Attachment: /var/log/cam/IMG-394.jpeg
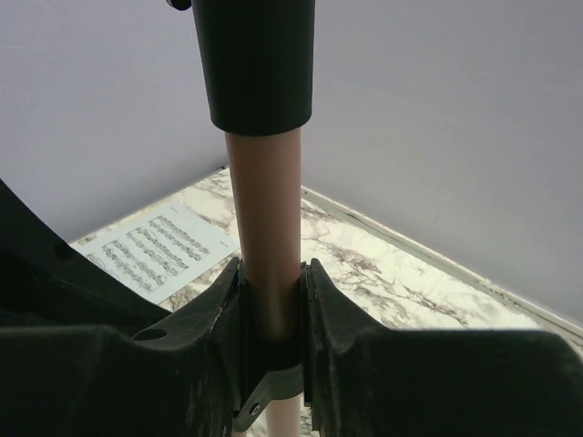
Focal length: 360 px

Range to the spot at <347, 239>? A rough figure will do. 64 cm
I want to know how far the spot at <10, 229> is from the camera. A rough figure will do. 12 cm
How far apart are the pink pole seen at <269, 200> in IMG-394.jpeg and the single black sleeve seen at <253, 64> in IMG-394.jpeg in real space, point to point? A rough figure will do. 3 cm
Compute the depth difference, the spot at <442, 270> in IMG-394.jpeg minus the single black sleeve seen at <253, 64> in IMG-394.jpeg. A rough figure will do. 51 cm
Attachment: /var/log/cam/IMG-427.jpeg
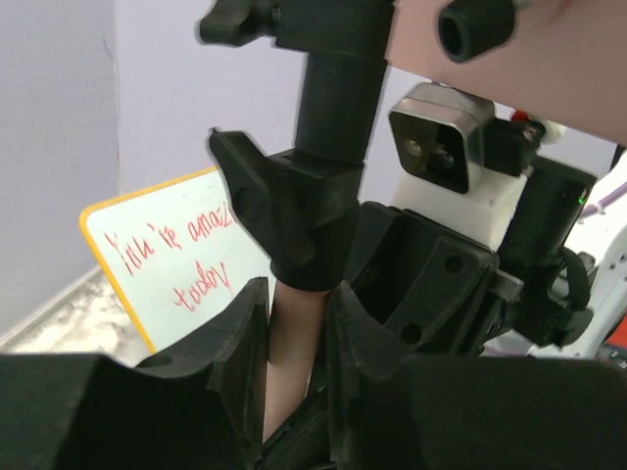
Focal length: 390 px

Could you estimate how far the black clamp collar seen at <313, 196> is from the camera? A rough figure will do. 10 cm
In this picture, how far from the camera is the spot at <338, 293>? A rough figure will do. 12 cm
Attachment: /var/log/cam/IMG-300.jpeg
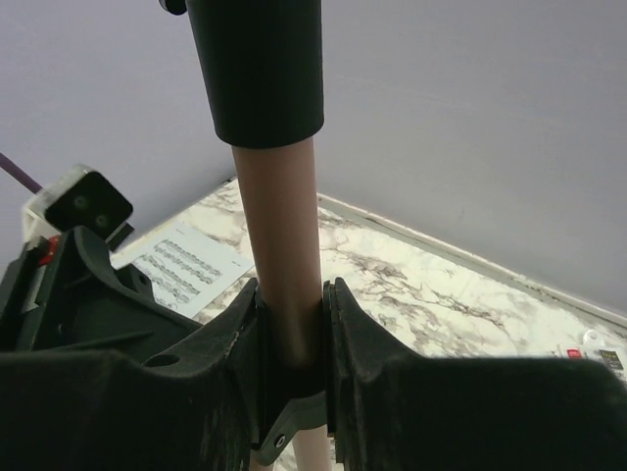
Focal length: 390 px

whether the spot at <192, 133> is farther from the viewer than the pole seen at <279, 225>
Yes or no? yes
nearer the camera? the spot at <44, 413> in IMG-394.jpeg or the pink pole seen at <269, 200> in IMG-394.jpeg the spot at <44, 413> in IMG-394.jpeg
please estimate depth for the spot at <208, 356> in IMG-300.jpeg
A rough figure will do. 8 cm
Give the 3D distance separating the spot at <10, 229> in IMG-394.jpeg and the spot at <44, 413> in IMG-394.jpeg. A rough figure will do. 12 cm
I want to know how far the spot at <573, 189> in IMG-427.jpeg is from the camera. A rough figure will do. 21 cm
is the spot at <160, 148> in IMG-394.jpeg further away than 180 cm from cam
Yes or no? no
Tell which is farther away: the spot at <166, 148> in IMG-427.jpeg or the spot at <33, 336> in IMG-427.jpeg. the spot at <166, 148> in IMG-427.jpeg
